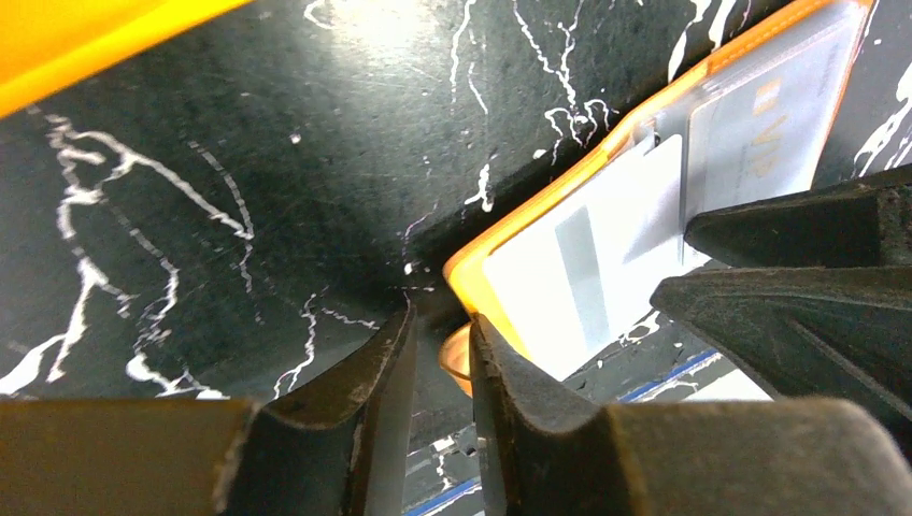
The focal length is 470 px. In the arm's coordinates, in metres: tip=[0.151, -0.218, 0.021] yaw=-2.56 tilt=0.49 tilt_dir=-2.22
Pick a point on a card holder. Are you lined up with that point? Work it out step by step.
Card holder: at (745, 112)
Going straight down, the gripper lands at: (432, 305)
Error right in the image: about 0.105 m
Error up in the image: about 0.052 m
Image right, in the arm's axes = (cos(yaw), sin(yaw)) = (cos(-2.56), sin(-2.56)) = (-0.836, -0.549)
Image up, in the arm's axes = (-sin(yaw), cos(yaw)) = (0.549, -0.836)
Move = error right * image right + error up * image up = 0.105 * (-0.836, -0.549) + 0.052 * (0.549, -0.836) = (-0.059, -0.101) m
New position = tip + move = (0.151, -0.218) + (-0.059, -0.101) = (0.092, -0.319) m
Distance to move = sqrt((-0.059)^2 + (-0.101)^2) = 0.117 m
Lined up (within 0.02 m)? 0.117 >= 0.02, so no
